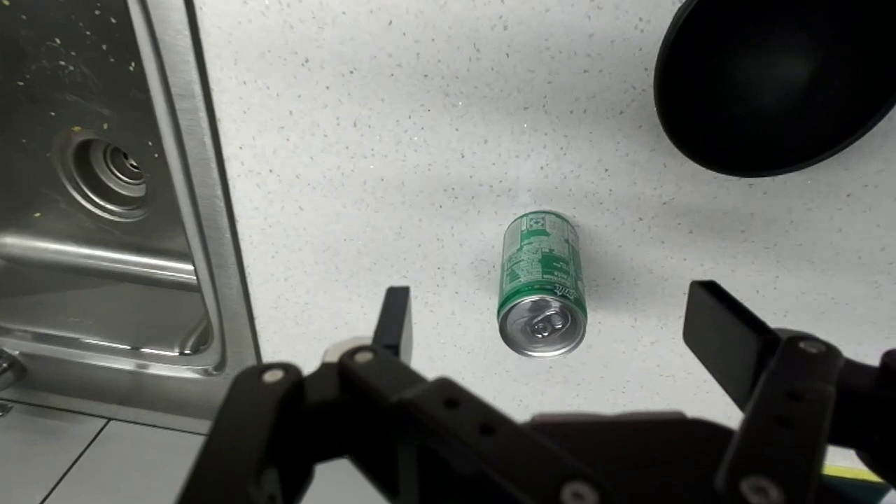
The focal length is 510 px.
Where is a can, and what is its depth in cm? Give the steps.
Pixel: (542, 279)
Edge pixels: (499, 284), (584, 284)
Size in the image = 584 − 499 = 85 px
Actual size ≈ 5.4 cm
Distance = focal length × actual size / size in the image = 510 × 5.4 / 85 = 32.4 cm
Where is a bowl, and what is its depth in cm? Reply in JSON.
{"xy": [771, 85], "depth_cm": 30.5}
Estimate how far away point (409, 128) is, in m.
0.37
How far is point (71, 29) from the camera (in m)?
0.49
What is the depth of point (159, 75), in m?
0.37
